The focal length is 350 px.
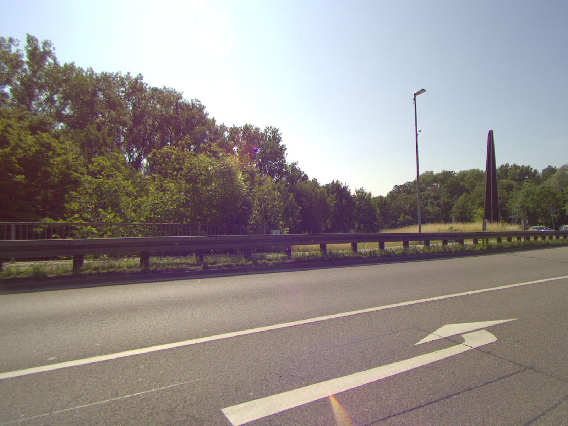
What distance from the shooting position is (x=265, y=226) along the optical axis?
13617 mm

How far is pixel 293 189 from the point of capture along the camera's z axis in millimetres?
77864

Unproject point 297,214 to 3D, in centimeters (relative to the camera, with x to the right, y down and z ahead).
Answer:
(251, 21, 6730)

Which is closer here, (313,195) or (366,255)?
(366,255)

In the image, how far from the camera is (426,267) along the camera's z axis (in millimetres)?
10306

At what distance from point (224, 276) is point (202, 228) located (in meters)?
4.32

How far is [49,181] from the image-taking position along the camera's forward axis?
15.9m

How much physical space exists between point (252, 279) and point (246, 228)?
17.1ft

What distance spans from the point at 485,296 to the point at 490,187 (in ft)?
138

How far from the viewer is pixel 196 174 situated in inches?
466

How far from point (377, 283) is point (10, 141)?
15.6 m

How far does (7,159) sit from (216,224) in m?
8.47

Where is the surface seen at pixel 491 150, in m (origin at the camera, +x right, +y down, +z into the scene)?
(25.06, -7.28, 42.75)

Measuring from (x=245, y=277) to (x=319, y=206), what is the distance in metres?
66.9

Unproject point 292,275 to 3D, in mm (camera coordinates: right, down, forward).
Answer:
(188, 1423, 8264)

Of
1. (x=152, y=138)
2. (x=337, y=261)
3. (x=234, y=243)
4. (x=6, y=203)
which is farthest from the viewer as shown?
(x=152, y=138)

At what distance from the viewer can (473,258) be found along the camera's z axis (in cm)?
1280

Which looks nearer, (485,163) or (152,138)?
(485,163)

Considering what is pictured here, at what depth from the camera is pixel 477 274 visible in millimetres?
9335

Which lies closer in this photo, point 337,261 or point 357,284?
point 357,284

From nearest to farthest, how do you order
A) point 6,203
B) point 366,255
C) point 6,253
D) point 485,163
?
point 6,253
point 366,255
point 6,203
point 485,163

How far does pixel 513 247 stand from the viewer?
17210 mm

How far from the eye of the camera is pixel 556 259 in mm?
13512
